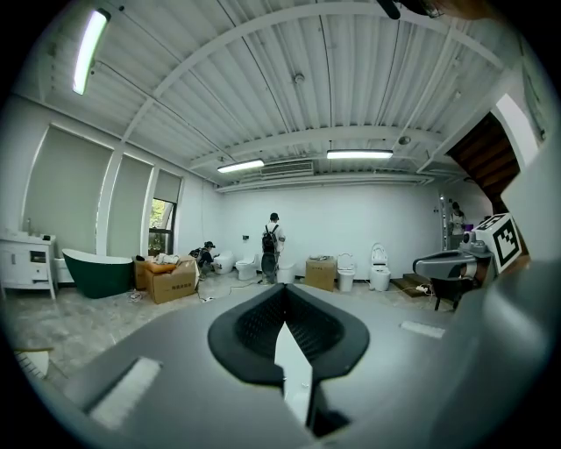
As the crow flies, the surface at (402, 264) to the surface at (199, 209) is 5.57 meters.
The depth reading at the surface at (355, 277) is 2.85 meters.
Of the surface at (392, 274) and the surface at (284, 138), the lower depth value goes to the surface at (284, 138).
